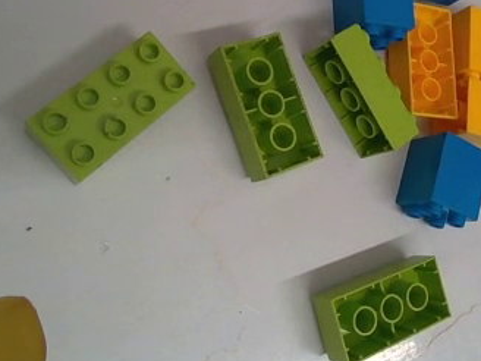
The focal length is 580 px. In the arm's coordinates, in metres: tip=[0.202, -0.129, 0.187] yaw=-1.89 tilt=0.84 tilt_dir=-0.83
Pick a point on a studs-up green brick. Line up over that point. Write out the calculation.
Studs-up green brick: pixel (85, 126)
Going straight down, the gripper lands at: (130, 290)
Gap right in the image ≈ -0.026 m
Gap up in the image ≈ 0.063 m
Image right, in the arm's axes = (cos(yaw), sin(yaw)) = (cos(-1.89), sin(-1.89)) = (-0.314, -0.949)
Image up, in the arm's axes = (-sin(yaw), cos(yaw)) = (0.949, -0.314)
Move = gap right · image right + gap up · image up = -0.026 · (-0.314, -0.949) + 0.063 · (0.949, -0.314) = (0.068, 0.005) m
Target = tip + move = (0.202, -0.129) + (0.068, 0.005) = (0.270, -0.124) m
Distance to move = √(0.068² + 0.005²) = 0.068 m
Lined up before moving (within 0.02 m)? 0.068 ≥ 0.02, so no
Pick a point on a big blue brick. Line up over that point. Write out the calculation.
Big blue brick: pixel (443, 181)
Going straight down, the gripper lands at: (130, 290)
Gap right in the image ≈ 0.143 m
Gap up in the image ≈ 0.051 m
Image right, in the arm's axes = (cos(yaw), sin(yaw)) = (cos(-1.89), sin(-1.89)) = (-0.314, -0.949)
Image up, in the arm's axes = (-sin(yaw), cos(yaw)) = (0.949, -0.314)
Move = gap right · image right + gap up · image up = 0.143 · (-0.314, -0.949) + 0.051 · (0.949, -0.314) = (0.003, -0.152) m
Target = tip + move = (0.202, -0.129) + (0.003, -0.152) = (0.205, -0.281) m
Distance to move = √(0.003² + (-0.152)²) = 0.152 m
Lined up before moving (within 0.02 m)? 0.152 ≥ 0.02, so no
